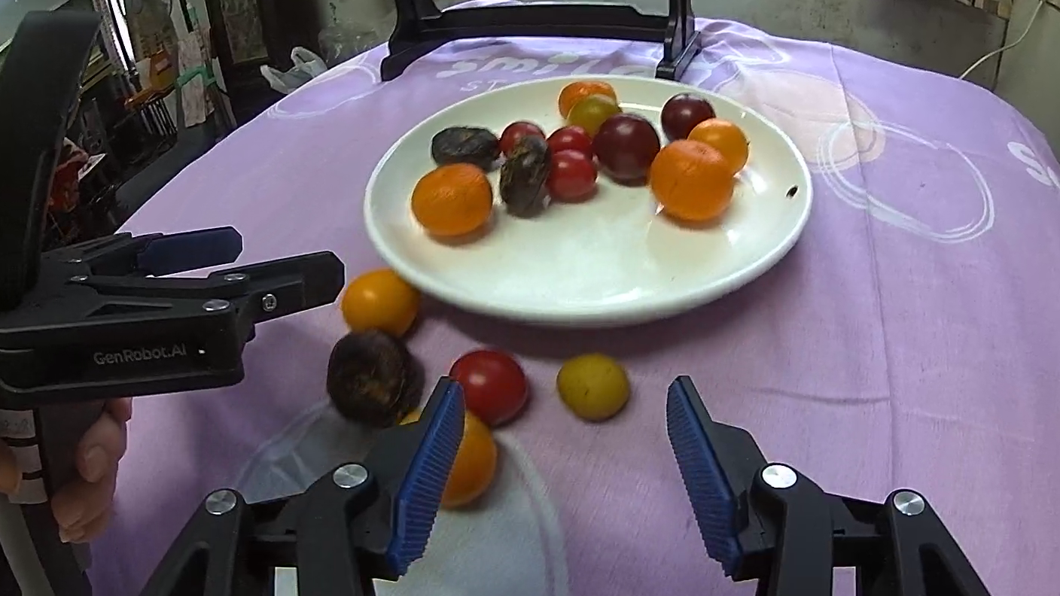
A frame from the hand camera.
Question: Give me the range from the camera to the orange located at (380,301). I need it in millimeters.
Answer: About 195 millimeters.

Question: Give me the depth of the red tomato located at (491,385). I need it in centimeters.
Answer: The red tomato located at (491,385) sits about 16.6 centimeters away.

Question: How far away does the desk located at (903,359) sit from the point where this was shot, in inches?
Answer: Looks like 6.8 inches.

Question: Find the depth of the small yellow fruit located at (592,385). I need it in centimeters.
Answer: 16.7 centimeters, roughly.

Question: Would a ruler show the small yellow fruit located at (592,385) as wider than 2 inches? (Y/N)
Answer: N

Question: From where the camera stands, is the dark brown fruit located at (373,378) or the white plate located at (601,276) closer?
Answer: Looks like the dark brown fruit.

